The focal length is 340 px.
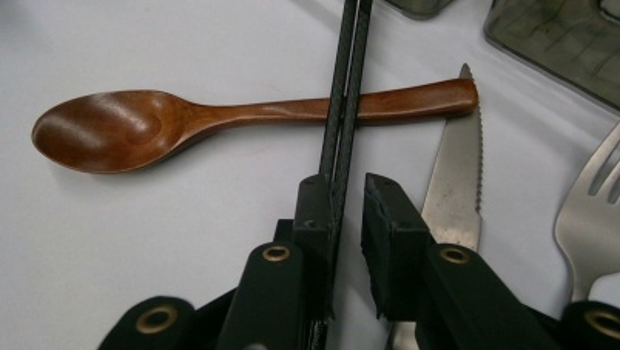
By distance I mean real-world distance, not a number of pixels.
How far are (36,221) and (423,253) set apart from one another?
0.159 meters

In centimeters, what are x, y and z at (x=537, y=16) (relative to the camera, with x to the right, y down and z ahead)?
(8.6, -6.0, 12.6)

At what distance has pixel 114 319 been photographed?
120mm

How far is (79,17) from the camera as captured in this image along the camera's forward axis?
203 millimetres

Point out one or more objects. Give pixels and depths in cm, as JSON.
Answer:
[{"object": "brown wooden spoon", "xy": [178, 122], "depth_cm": 14.1}, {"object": "serrated knife", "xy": [457, 176], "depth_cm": 12.3}, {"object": "fork", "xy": [602, 191], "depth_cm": 11.3}]

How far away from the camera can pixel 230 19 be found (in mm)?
182

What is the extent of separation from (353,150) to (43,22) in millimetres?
213

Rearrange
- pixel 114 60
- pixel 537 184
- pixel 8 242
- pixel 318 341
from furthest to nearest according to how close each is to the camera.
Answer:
pixel 114 60, pixel 8 242, pixel 537 184, pixel 318 341

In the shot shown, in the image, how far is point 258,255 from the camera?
69 millimetres

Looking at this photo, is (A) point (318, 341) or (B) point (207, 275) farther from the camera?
(B) point (207, 275)

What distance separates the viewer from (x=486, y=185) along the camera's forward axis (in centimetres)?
12.2

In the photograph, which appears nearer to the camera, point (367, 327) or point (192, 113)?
point (367, 327)

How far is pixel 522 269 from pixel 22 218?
0.650 ft

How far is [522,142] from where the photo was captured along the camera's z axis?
4.99 inches

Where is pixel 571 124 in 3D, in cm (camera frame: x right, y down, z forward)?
(10.1, -2.0, 12.7)

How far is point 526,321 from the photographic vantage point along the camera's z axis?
0.051 m

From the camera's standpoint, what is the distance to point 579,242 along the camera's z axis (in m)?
0.107

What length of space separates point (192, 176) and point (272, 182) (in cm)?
3.5
